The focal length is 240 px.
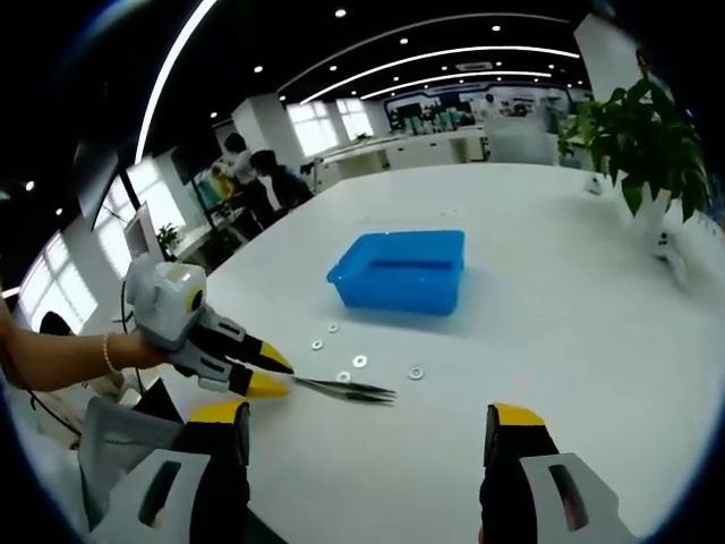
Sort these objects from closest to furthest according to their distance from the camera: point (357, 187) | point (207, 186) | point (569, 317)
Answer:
point (569, 317) → point (357, 187) → point (207, 186)

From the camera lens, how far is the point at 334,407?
0.719 feet

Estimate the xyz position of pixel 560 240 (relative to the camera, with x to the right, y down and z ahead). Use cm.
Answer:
(33.4, -8.3, 30.5)

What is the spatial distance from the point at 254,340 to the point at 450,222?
40.9 centimetres

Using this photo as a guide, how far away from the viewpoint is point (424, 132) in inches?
174.12

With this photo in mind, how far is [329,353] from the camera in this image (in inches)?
11.05

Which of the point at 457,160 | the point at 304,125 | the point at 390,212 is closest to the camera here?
the point at 390,212

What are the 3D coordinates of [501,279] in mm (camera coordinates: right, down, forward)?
(183, -13, 287)

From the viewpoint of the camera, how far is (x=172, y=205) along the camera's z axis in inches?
121.33

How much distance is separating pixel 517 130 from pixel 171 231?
3.605 metres

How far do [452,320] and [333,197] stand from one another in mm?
779

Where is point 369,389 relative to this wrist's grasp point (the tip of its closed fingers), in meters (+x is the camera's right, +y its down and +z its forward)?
(0.000, 0.039, 0.100)

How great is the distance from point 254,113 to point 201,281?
4.119 m

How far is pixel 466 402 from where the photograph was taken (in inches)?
7.20

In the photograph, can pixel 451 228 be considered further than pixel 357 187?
No

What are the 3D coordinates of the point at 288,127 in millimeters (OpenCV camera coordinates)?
(-1366, -2853, 3368)

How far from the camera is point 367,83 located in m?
4.151

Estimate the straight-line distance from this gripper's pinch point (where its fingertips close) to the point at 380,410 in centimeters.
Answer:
9.4

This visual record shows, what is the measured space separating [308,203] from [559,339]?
0.984 meters

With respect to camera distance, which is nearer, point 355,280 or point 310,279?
point 355,280

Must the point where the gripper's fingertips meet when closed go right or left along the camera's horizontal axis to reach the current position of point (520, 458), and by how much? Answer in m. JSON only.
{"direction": "right", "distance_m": 0.045}

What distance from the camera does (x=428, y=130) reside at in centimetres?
436.7

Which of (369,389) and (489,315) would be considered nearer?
(369,389)

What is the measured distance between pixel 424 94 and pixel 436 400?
5906 millimetres

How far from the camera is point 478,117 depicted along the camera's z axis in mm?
3647

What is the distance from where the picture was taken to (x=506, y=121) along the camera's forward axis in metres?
1.049

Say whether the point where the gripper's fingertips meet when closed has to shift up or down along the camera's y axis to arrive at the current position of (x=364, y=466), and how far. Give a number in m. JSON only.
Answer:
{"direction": "down", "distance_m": 0.089}
